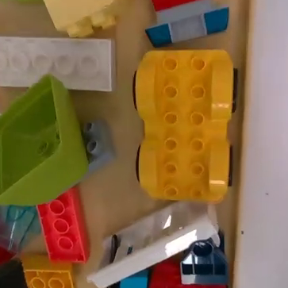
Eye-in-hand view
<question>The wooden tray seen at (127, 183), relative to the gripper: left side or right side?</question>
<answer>left</answer>
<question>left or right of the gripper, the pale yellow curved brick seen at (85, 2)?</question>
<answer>left</answer>
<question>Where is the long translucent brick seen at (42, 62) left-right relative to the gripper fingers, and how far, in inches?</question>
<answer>left: 3.2 inches</answer>
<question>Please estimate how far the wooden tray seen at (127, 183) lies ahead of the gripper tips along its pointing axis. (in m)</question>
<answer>0.133 meters</answer>
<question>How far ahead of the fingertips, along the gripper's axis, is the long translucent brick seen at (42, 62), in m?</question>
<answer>0.139 meters</answer>
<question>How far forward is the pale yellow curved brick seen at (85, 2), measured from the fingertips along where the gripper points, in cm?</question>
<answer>12.0 centimeters</answer>
